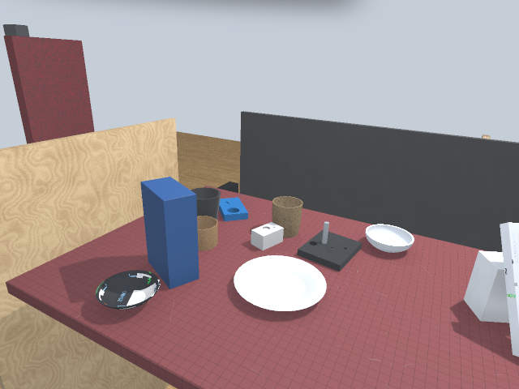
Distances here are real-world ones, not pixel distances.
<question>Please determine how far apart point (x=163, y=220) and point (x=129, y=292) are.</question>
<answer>~15.9 cm.</answer>
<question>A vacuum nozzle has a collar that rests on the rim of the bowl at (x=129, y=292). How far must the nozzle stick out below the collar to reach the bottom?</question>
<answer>~2.5 cm.</answer>
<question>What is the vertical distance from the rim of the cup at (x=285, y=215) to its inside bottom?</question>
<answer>~8.3 cm.</answer>
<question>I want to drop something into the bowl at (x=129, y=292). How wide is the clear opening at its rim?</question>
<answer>~10.6 cm.</answer>
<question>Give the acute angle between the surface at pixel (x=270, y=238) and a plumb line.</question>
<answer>~1 degree.</answer>
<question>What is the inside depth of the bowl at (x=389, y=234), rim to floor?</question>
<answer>~3.1 cm.</answer>
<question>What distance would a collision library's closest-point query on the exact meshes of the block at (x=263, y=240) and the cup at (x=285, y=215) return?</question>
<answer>~0.6 cm.</answer>
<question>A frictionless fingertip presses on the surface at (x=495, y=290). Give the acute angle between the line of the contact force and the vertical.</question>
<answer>~90 degrees.</answer>
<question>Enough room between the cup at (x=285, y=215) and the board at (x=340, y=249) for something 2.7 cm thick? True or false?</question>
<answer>True.</answer>
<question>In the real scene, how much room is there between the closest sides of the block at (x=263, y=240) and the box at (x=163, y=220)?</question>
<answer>~17.4 cm.</answer>
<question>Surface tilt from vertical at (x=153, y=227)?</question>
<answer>~0 degrees.</answer>
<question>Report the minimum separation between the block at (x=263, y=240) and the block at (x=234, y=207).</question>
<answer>~11.3 cm.</answer>
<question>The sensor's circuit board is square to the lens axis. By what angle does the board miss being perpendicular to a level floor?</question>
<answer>~21 degrees.</answer>
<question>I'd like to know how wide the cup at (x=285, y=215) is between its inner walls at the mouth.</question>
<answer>~7.4 cm.</answer>
